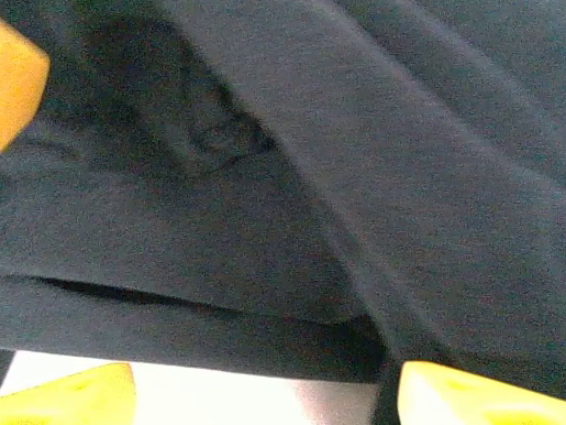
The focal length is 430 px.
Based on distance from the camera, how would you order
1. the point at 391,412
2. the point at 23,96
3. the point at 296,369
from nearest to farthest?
the point at 23,96 < the point at 391,412 < the point at 296,369

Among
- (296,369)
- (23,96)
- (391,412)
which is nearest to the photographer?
(23,96)

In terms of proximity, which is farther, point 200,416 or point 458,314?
point 200,416

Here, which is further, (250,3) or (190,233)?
(190,233)

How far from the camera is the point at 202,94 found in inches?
5.67

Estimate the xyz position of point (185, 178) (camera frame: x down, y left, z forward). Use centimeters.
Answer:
(-1.2, 3.7, 16.1)

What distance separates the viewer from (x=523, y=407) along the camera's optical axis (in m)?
0.072

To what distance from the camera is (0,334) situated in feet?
0.460

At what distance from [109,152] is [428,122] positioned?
0.120 m

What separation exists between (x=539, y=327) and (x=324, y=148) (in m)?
0.062

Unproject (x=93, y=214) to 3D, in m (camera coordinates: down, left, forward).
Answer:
(0.001, 0.067, 0.150)

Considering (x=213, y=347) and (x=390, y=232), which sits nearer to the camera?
(x=390, y=232)

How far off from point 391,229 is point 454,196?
0.053 feet

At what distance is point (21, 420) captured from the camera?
6.8cm

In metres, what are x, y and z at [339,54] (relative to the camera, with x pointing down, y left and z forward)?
(-0.037, -0.013, 0.102)

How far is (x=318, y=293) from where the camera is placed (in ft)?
0.482

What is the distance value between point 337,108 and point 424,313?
0.051 metres

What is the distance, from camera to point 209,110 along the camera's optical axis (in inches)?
5.69

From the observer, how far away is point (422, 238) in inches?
3.88

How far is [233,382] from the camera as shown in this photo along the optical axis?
6.27 inches

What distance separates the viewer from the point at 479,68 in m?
0.126

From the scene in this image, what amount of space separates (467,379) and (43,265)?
13.0 cm

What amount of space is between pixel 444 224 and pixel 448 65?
0.177 ft
